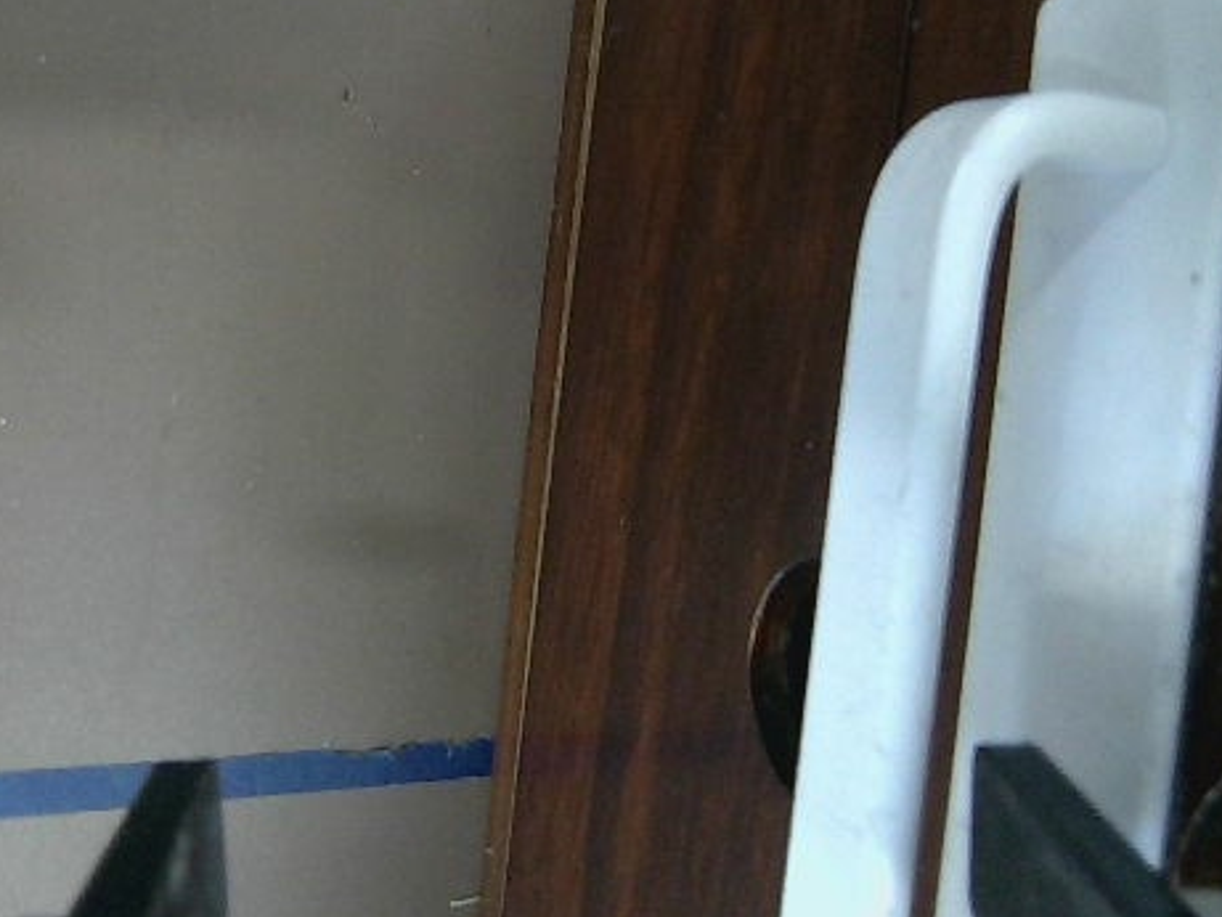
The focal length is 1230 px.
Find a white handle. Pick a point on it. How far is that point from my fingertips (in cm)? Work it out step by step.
Where the fingertips would meet: pixel (588, 781), depth ≈ 16.0 cm
White handle: pixel (1122, 155), depth ≈ 13.5 cm
Forward = object depth - fingertip depth = 13.5 - 16.0 = -2.5 cm
Right of the fingertips ≈ 5.7 cm
Down from the fingertips ≈ -7.8 cm
Straight-line distance = √(forward² + right² + down²) = √((-2.5)² + 5.7² + (-7.8)²) = 10.0 cm
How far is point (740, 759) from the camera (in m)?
0.209
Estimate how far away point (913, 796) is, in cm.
12.9
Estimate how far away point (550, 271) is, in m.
0.288
